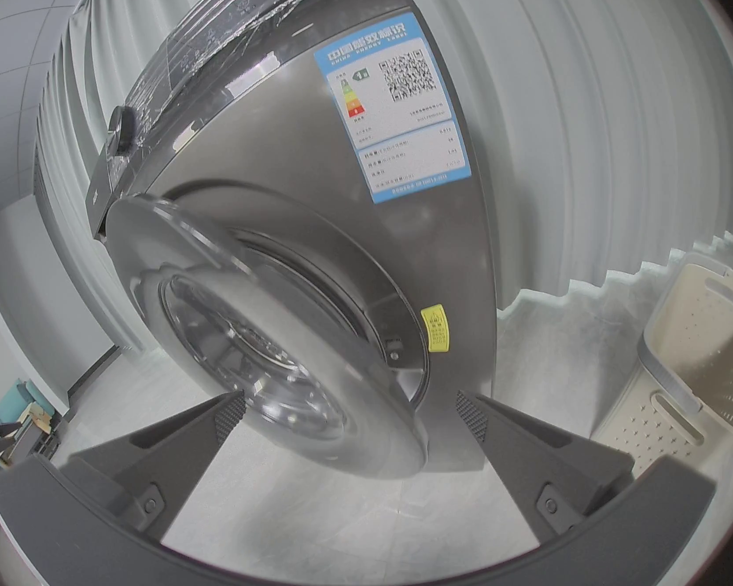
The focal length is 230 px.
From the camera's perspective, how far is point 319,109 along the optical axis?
116 mm

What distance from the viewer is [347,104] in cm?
11.2

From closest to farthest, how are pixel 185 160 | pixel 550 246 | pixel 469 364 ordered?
pixel 185 160
pixel 469 364
pixel 550 246

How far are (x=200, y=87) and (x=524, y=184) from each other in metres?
0.81

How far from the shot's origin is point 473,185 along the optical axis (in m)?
0.13

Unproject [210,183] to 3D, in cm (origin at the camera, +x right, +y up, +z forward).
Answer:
(-13.6, 9.6, 16.0)

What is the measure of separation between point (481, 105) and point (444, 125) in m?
0.59

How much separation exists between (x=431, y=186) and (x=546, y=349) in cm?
73.9

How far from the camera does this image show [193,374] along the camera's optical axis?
35.2cm

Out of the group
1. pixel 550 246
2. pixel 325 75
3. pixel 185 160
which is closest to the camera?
pixel 325 75

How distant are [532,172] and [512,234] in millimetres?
205

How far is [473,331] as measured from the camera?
0.630 feet

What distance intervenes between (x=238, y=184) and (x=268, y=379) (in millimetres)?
375

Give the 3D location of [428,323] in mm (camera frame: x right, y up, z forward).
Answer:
(54, -27, 198)

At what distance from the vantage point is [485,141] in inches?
19.93

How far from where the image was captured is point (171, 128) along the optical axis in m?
0.13

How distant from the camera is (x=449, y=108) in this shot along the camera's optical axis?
0.10m

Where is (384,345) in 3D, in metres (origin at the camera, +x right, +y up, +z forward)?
(0.019, -0.054, 0.235)

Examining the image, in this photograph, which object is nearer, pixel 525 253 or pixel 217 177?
pixel 217 177

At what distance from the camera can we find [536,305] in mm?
754

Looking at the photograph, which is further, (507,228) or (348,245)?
(507,228)

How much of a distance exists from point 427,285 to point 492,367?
12.1cm
